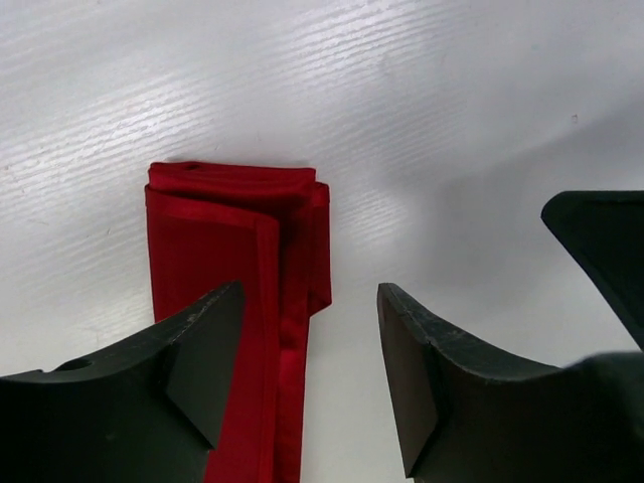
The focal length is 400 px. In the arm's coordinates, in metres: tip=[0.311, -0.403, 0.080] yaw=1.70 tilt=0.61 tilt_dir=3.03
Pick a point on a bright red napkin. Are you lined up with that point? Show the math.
Bright red napkin: pixel (247, 223)
Spot straight below the gripper: (298, 256)
Gap right in the image ≈ -0.023 m
Gap up in the image ≈ 0.018 m
Image right, in the arm's axes = (cos(yaw), sin(yaw)) = (cos(1.70), sin(1.70)) = (-0.129, 0.992)
Image up, in the arm's axes = (-sin(yaw), cos(yaw)) = (-0.992, -0.129)
Move = gap right × image right + gap up × image up = -0.023 × (-0.129, 0.992) + 0.018 × (-0.992, -0.129) = (-0.015, -0.025) m
Target = tip + move = (0.311, -0.403) + (-0.015, -0.025) = (0.296, -0.428) m
Length of the move = √((-0.015)² + (-0.025)²) = 0.029 m
Lined up (within 0.02 m)? 0.029 ≥ 0.02, so no
